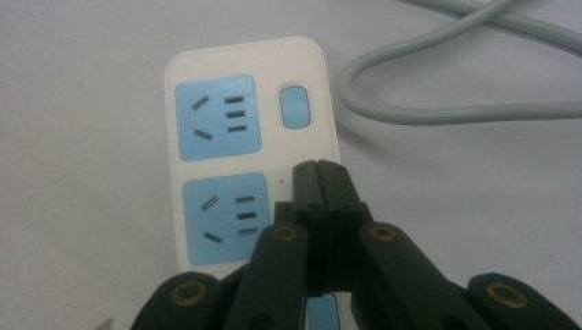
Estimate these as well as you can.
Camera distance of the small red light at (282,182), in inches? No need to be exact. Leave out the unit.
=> 5
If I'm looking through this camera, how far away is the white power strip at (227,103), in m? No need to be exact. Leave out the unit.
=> 0.13
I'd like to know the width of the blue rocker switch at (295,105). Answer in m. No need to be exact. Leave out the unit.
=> 0.01
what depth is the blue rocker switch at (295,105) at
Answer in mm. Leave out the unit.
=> 125
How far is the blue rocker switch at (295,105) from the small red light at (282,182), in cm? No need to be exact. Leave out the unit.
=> 3
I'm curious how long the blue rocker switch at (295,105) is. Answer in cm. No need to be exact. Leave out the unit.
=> 2
